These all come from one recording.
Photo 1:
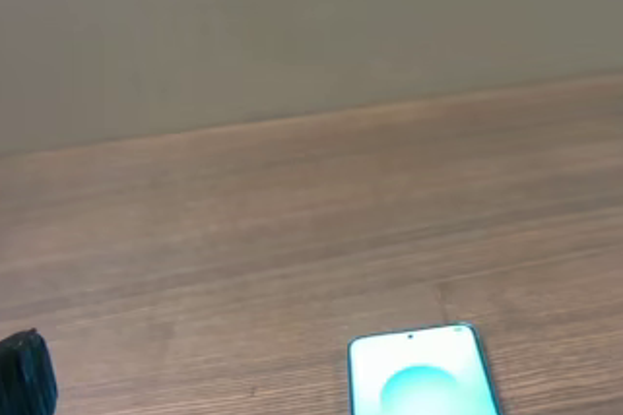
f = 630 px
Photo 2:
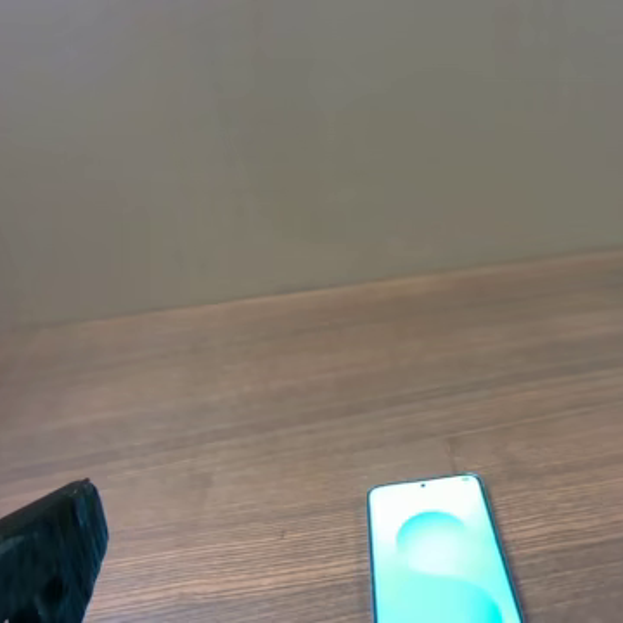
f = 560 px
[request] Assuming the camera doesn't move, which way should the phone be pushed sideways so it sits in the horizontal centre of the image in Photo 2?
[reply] left
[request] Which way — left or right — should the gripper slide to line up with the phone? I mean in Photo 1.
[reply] right
